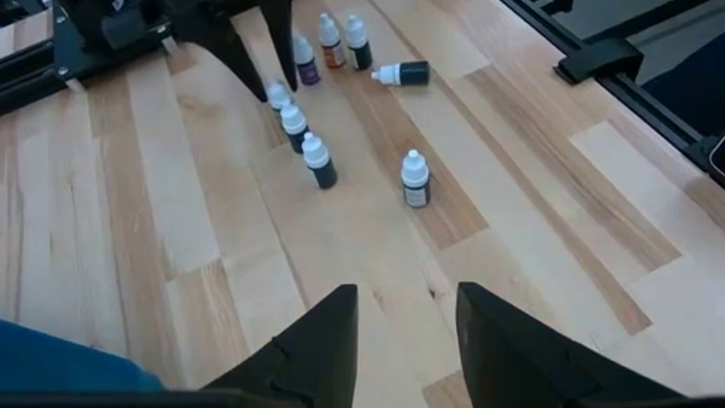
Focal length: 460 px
From the camera's viewpoint, the farther of pixel (x=351, y=167) and pixel (x=432, y=43) is pixel (x=432, y=43).
Pixel (x=577, y=263) lies at roughly 0.281 m from the camera.
Comparing how far pixel (x=336, y=132) and pixel (x=341, y=6) are from the camera, the farther is pixel (x=341, y=6).
From the viewpoint of this photo, pixel (x=383, y=149) is 0.364 m away.
Going straight from pixel (x=336, y=132) to pixel (x=351, y=167) covers 0.041 m.
